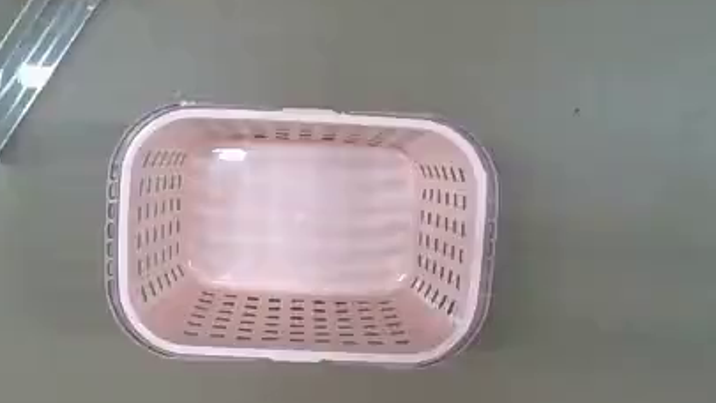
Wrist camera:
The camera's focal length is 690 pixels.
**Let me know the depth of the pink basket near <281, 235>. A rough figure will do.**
Depth: 0.70m.

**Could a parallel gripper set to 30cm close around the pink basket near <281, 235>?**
yes

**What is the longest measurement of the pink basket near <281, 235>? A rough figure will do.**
Probably 0.30m.

